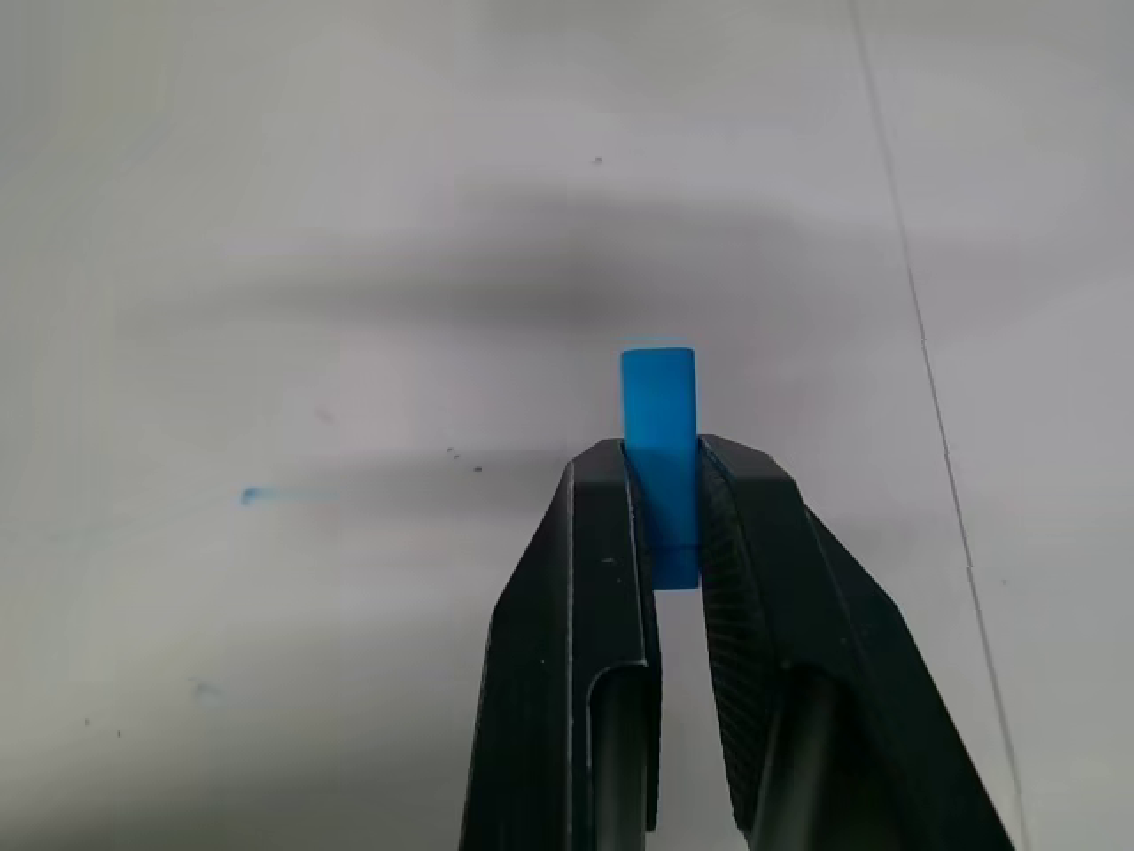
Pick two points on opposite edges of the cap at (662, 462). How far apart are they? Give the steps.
Real size ≈ 3.2 cm
Edge pixels: (657, 347), (668, 590)
Size in pixels = sqrt((668 - 657)^2 + (590 - 347)^2) = 243 px
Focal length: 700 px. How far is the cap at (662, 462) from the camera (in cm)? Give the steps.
Depth = focal length * real size / size in pixels = 700 * 3.2 / 243 = 9.2 cm
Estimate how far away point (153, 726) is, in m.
0.133
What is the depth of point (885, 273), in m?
0.243
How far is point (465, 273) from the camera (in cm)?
17.9
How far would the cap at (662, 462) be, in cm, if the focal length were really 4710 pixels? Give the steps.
Depth = focal length * real size / size in pixels = 4710 * 3.2 / 243 = 62.0 cm
